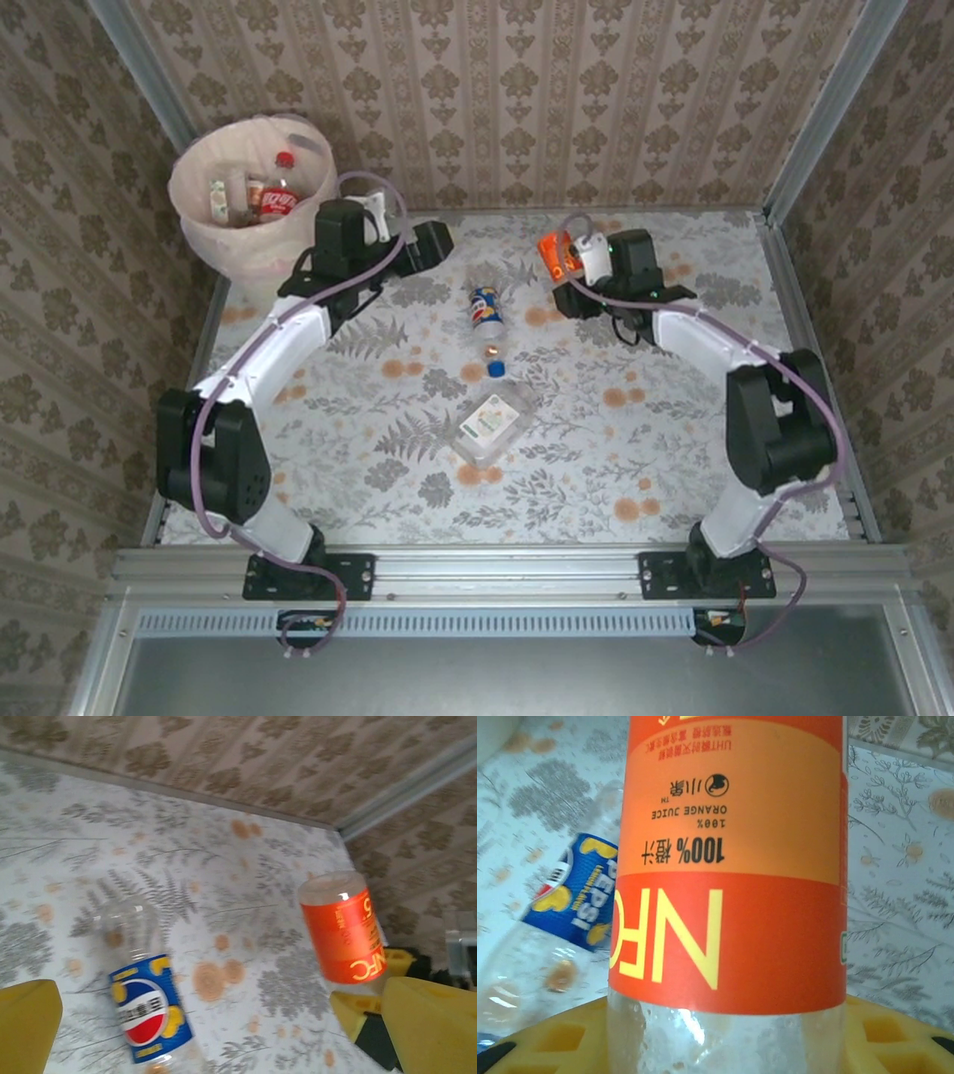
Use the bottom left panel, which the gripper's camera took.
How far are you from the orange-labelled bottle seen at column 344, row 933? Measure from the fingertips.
roughly 19.8 cm
